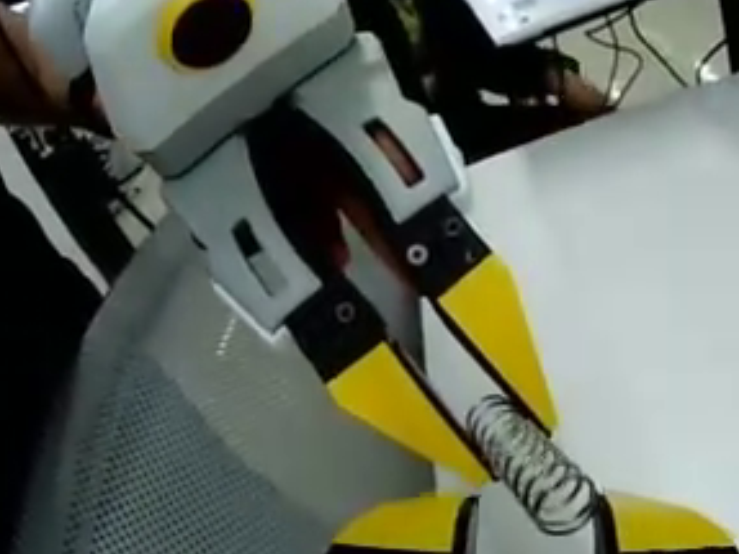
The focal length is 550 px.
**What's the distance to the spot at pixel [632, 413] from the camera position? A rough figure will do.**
The depth is 249 millimetres.

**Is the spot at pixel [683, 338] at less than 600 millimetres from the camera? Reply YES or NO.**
YES.

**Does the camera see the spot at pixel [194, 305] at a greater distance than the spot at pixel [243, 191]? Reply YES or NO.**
YES.

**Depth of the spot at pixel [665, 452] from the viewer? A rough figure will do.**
Maybe 222 millimetres.

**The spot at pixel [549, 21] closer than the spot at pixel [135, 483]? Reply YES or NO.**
NO.

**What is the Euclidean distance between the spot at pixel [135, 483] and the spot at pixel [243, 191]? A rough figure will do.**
It comes to 155 millimetres.

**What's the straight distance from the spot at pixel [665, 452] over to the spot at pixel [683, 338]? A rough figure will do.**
roughly 74 millimetres

